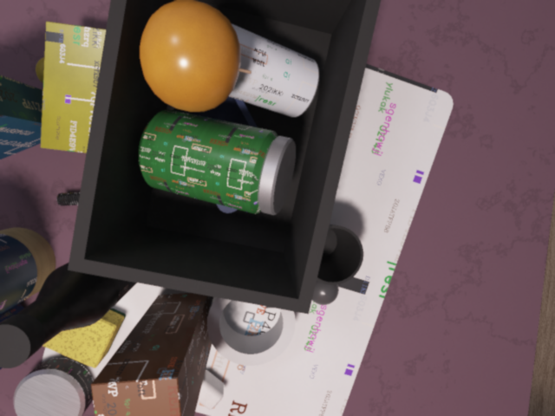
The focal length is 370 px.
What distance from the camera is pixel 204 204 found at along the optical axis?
462 millimetres

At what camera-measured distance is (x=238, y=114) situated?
449 mm

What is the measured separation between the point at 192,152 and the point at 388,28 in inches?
11.94

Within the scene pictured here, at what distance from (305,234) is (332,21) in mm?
247

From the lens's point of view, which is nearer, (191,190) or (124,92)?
(124,92)

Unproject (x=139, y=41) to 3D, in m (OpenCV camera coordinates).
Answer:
(-0.119, -0.144, 0.316)

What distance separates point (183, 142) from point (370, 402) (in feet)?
1.421

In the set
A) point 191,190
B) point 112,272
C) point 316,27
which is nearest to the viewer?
point 112,272

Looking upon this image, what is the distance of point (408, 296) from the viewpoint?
49.6cm

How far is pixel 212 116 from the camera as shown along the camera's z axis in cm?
44.7

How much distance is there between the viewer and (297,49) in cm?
44.7

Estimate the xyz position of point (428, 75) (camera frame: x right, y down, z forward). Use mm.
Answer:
(191, -167, 464)

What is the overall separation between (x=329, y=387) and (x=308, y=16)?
18.58 inches

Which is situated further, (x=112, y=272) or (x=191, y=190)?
(x=191, y=190)

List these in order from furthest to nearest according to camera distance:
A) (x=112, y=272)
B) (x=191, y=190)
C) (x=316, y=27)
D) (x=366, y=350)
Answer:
(x=366, y=350)
(x=316, y=27)
(x=191, y=190)
(x=112, y=272)

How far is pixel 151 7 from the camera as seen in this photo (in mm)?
328

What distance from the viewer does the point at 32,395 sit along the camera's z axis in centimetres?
44.4

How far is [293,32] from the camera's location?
0.445 meters

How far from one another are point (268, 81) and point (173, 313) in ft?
0.886

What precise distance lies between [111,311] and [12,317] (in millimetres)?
225

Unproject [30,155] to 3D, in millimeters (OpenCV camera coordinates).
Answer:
(-301, -64, 447)

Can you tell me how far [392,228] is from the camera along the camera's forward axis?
0.483m
